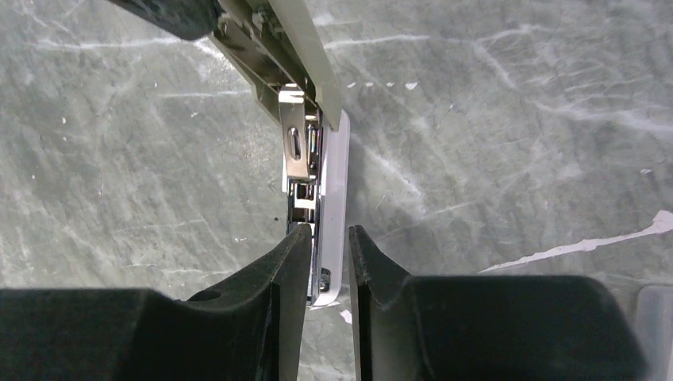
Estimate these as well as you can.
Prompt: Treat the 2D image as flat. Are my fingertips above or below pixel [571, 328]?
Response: In the 2D image, the fingertips are above pixel [571, 328].

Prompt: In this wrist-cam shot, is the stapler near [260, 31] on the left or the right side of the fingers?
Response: Left, no doubt.

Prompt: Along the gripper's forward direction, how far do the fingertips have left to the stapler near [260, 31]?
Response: About 0.012 meters along the axis.

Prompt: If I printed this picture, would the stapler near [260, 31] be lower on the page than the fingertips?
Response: No.

